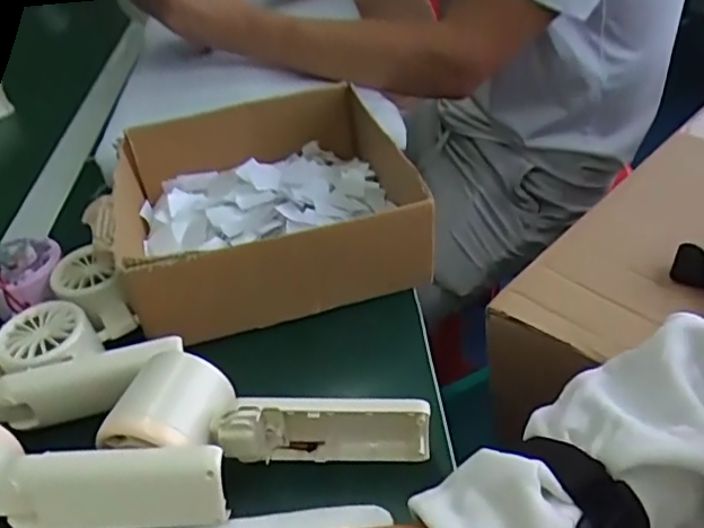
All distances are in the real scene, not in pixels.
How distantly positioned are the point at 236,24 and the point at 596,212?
1.371 ft

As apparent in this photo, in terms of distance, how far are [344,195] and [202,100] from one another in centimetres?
23.4

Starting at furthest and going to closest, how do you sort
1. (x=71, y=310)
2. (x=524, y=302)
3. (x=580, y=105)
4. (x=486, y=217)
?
(x=486, y=217)
(x=580, y=105)
(x=524, y=302)
(x=71, y=310)

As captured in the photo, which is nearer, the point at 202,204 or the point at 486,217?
the point at 202,204

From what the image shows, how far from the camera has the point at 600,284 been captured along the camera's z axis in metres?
0.463

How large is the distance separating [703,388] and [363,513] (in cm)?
17.2

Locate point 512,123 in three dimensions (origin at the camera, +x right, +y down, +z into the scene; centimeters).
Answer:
(20.1, -17.6, 78.6)

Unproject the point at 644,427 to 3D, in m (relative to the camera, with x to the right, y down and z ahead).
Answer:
(0.128, 0.071, 0.275)

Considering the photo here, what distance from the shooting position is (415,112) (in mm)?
822

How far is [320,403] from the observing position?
1.060 ft

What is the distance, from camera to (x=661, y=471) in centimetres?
26.8

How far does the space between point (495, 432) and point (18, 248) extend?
0.571 m

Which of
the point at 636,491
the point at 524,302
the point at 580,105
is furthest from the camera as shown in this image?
the point at 580,105

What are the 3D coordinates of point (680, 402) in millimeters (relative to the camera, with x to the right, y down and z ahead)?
(147, 62, 280)

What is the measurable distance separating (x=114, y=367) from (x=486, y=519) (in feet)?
0.735

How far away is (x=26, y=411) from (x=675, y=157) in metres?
0.555

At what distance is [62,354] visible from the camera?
370 mm

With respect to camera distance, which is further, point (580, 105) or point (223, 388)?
point (580, 105)

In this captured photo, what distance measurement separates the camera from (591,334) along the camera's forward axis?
423mm

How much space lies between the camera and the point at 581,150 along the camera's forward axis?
2.602 ft

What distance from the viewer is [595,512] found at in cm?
25.5

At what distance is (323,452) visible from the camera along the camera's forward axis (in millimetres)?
339

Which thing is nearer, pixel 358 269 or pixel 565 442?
pixel 565 442
